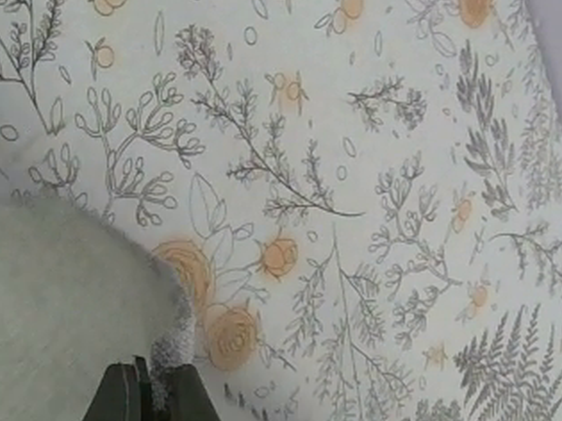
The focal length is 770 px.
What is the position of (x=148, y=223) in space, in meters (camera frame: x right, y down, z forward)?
(-0.048, 0.005, 0.272)

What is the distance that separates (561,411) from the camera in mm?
552

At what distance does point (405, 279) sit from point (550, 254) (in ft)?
0.474

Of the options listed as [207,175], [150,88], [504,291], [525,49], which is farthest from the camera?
[504,291]

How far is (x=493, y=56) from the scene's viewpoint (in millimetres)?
408

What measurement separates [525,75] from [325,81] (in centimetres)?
15.6

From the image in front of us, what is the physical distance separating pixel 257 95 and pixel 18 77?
100 mm

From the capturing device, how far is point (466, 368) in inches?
17.70

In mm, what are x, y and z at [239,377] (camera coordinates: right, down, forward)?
(-18, 70, 318)

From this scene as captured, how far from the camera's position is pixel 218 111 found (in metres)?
0.286

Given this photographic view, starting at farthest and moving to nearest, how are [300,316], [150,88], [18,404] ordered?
1. [300,316]
2. [150,88]
3. [18,404]

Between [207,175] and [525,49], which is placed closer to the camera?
[207,175]

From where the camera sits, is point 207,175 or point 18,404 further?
point 207,175

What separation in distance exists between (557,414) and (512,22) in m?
0.282

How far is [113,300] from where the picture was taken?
25.7 cm

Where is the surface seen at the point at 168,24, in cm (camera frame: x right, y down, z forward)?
(-3.9, -6.3, 26.4)

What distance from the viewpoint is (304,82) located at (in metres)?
0.315

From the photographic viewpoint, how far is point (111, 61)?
0.250 meters

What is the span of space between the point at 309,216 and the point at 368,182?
1.55 inches

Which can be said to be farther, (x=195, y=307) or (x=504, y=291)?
(x=504, y=291)

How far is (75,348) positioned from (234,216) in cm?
8.6

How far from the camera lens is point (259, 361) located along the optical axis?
32.6cm

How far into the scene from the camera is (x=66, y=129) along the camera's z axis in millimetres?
242
